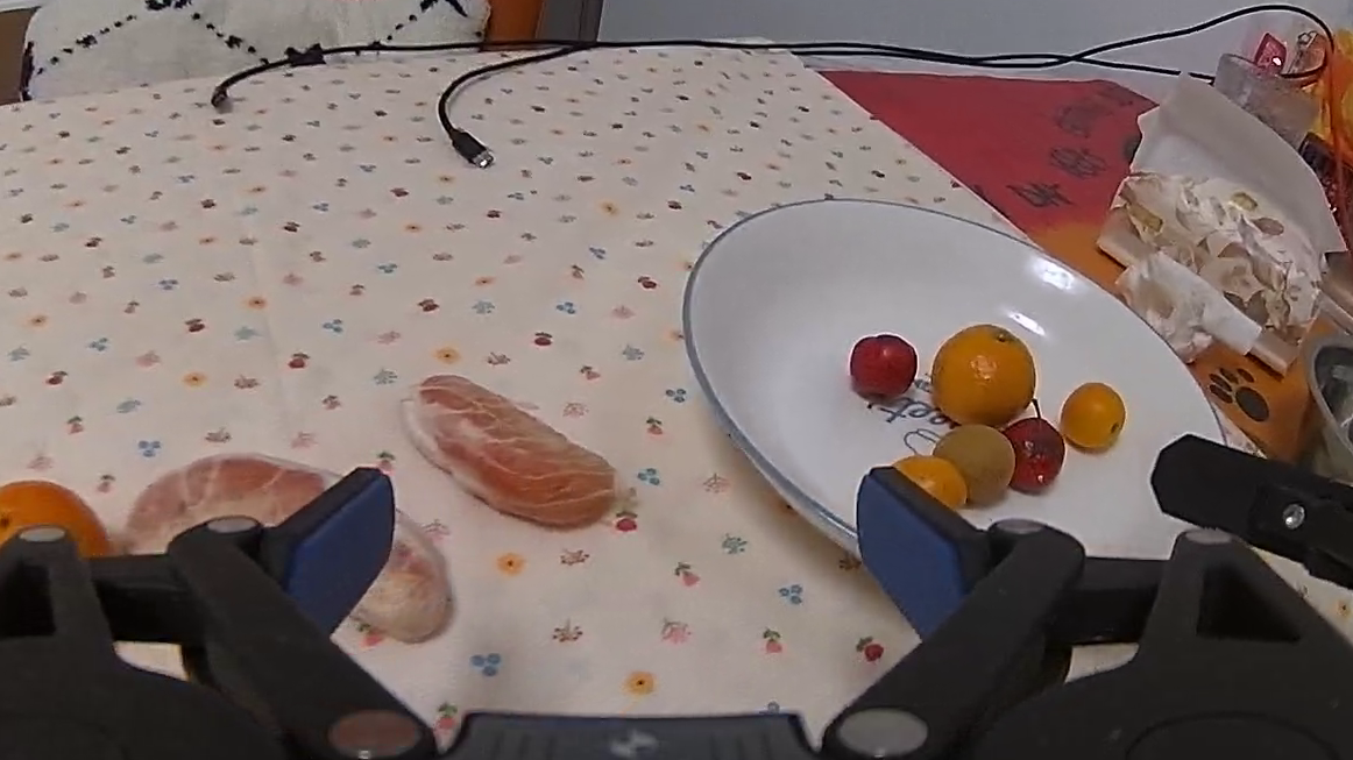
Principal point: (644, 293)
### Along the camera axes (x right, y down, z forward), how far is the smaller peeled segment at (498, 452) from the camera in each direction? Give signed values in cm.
(-3.7, 4.8, 23.5)

